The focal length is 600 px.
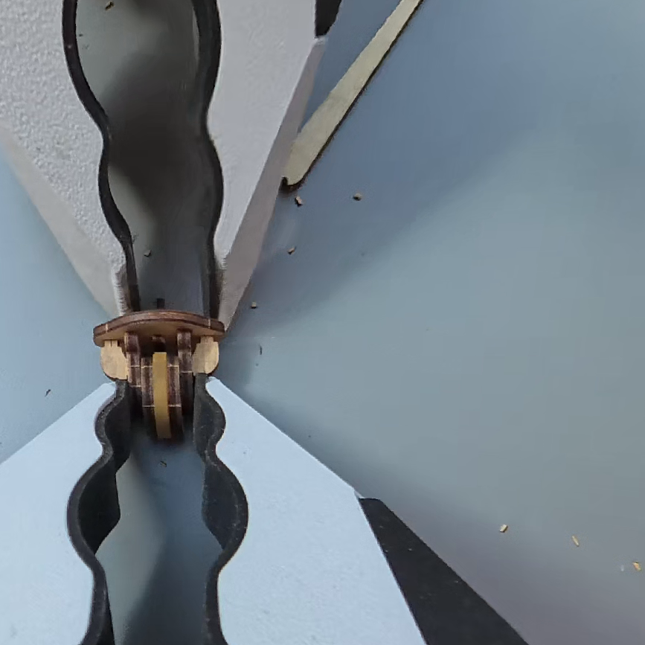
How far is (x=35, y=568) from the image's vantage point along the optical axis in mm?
70

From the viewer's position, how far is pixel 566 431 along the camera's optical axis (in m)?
0.169

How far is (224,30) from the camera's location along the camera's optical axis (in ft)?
0.405

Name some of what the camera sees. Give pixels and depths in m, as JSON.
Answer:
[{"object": "thin pointed wooden stick", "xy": [373, 64], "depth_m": 0.197}, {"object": "grey bench", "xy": [574, 342], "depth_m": 0.179}]

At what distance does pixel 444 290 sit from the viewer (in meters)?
0.178

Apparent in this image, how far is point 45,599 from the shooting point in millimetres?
66

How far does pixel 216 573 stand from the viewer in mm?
75

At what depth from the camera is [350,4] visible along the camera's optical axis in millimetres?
209

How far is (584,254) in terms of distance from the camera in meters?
0.190

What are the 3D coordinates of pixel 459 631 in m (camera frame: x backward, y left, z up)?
(-0.074, -0.016, -0.039)
